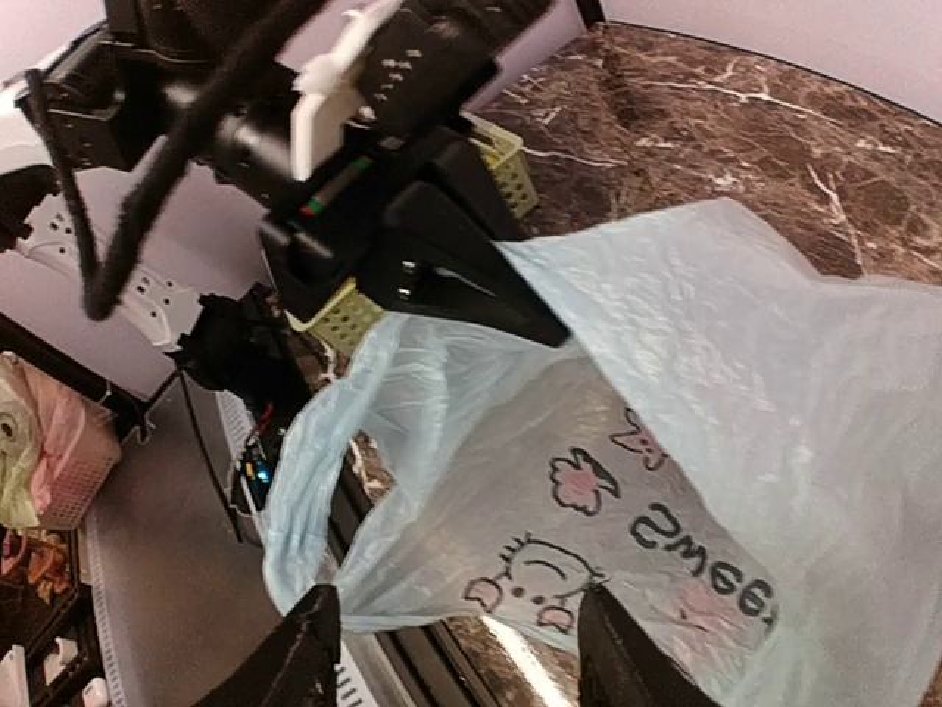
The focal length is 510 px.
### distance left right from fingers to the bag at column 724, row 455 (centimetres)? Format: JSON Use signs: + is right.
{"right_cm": 7.1}

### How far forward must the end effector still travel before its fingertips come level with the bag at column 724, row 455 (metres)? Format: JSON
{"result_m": 0.035}

